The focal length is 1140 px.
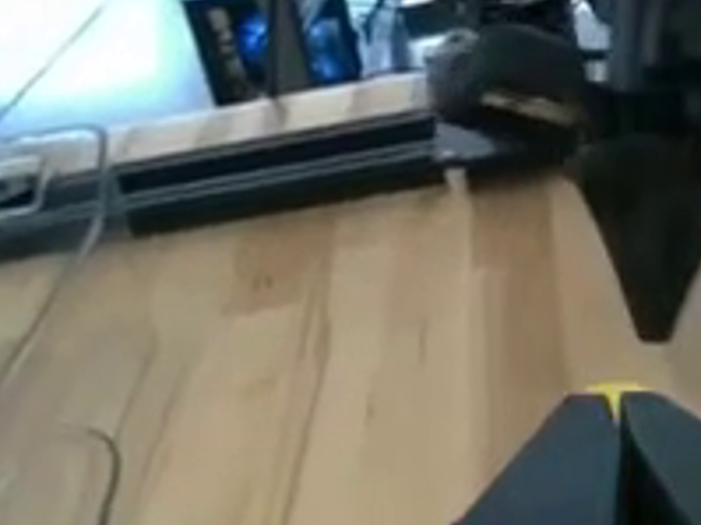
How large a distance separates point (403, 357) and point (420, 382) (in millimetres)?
24

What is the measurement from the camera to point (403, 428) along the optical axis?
476mm

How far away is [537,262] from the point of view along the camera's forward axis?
22.19 inches

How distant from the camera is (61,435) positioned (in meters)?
0.541

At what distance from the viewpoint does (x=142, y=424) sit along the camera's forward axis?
20.87 inches

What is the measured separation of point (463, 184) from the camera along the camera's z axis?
2.147 feet

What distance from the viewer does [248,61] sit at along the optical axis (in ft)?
8.233

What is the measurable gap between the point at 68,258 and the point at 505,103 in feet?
1.171

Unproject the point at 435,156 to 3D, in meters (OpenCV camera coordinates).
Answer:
(0.050, -0.061, 0.658)

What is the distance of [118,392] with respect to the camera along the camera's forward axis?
560 millimetres

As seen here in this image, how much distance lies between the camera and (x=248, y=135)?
78.0 cm

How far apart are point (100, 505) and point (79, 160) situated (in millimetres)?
342

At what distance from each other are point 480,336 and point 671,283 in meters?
0.118

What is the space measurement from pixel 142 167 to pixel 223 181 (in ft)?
0.242

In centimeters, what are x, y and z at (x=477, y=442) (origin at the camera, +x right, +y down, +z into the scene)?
(5.2, 7.2, 45.6)

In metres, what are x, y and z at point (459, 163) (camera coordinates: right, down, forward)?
(0.064, -0.056, 0.647)

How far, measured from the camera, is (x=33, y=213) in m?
0.720

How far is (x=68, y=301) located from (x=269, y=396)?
181 mm
